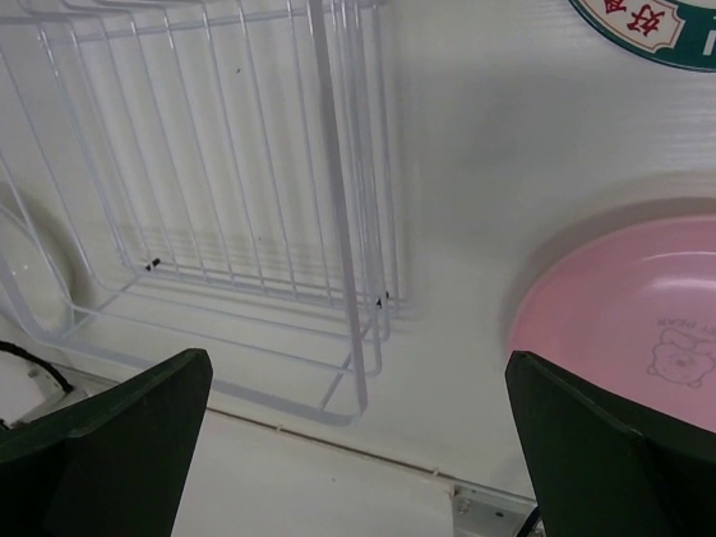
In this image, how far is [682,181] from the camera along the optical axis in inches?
9.90

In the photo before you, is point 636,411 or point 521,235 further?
point 521,235

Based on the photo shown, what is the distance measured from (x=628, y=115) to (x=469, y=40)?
0.090m

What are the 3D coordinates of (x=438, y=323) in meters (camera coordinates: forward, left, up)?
(0.359, -0.058, -0.040)

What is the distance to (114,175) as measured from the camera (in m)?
0.442

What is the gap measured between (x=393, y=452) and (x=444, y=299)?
0.580 feet

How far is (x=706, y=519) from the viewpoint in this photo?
6.2 centimetres

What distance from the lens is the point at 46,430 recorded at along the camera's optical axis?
3.37 inches

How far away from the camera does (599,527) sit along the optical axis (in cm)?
9.0

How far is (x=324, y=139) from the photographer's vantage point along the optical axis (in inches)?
12.94

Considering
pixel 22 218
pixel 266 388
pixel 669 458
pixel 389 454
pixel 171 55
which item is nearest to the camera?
pixel 669 458

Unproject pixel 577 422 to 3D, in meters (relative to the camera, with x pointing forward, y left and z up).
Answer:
(0.099, -0.044, -0.031)

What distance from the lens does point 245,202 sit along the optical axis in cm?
38.8

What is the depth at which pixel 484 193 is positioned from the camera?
0.987ft

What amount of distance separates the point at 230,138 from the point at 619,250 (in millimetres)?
266

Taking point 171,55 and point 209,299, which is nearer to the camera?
point 171,55

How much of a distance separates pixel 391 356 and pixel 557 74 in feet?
0.755

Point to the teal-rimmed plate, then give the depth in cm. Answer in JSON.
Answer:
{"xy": [641, 21], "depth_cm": 22.4}
